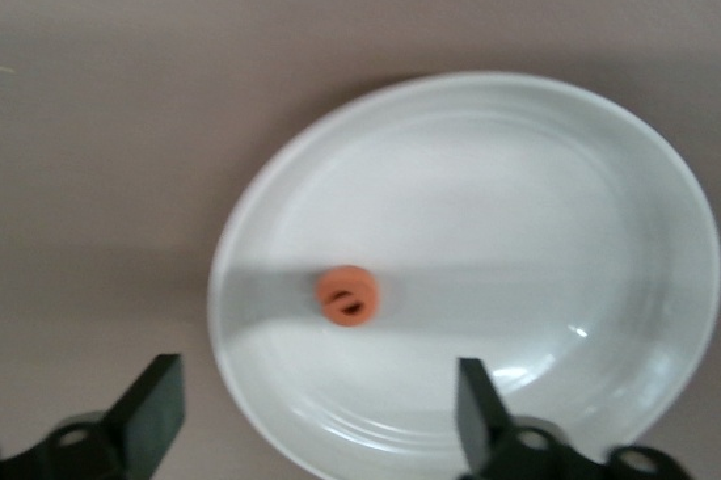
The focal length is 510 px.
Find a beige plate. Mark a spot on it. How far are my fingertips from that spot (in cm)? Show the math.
Where the fingertips would meet: at (323, 373), depth ≈ 16.4 cm
Beige plate: at (590, 200), depth ≈ 19.9 cm
Forward = object depth − fingertip depth = 19.9 − 16.4 = 3.5 cm
Right of the fingertips ≈ 10.3 cm
Down from the fingertips ≈ -5.5 cm
Straight-line distance = √(forward² + right² + down²) = √(3.5² + 10.3² + (-5.5)²) = 12.2 cm
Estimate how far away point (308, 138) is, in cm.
17.2
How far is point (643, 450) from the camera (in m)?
0.099
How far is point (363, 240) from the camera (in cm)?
20.7
